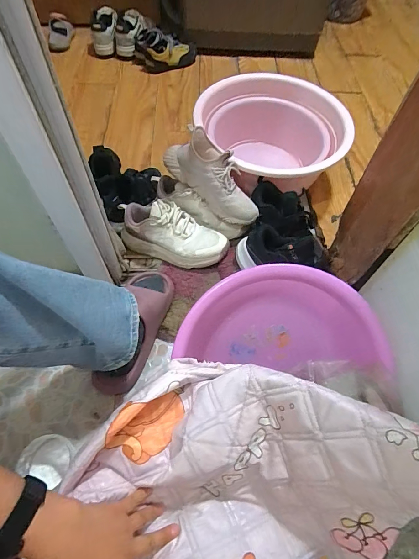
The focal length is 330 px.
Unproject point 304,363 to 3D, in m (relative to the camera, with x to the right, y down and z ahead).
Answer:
(0.157, 0.138, 0.549)

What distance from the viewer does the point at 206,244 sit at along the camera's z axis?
0.72 m

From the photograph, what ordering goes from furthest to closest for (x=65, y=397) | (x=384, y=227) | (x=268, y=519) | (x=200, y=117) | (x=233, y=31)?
(x=233, y=31) → (x=200, y=117) → (x=65, y=397) → (x=384, y=227) → (x=268, y=519)

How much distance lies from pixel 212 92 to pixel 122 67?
20.32 inches

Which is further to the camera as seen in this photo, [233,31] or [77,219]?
[233,31]

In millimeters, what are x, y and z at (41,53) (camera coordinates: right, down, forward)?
(-184, -247, 363)

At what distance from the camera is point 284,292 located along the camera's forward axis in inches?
24.23

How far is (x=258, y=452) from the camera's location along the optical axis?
43.8 cm

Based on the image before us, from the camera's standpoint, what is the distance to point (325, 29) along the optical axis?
1.35 metres

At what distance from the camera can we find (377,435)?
35.9cm

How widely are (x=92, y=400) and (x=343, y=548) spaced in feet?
1.51

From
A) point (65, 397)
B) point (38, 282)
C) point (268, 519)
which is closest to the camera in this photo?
point (38, 282)

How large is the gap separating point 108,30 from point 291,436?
136.6 cm

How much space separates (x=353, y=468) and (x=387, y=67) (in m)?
1.51

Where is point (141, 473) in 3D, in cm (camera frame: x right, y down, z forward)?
(-9.6, 27.3, 46.7)

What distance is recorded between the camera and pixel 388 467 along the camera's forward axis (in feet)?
1.16

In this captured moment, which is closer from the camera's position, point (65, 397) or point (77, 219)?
point (77, 219)

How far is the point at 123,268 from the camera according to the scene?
739mm

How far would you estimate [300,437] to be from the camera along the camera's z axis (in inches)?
16.29

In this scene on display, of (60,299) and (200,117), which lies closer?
(60,299)

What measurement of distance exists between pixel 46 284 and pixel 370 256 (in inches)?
19.62

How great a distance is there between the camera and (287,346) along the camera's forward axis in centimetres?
62.3

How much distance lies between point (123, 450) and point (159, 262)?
0.42 meters
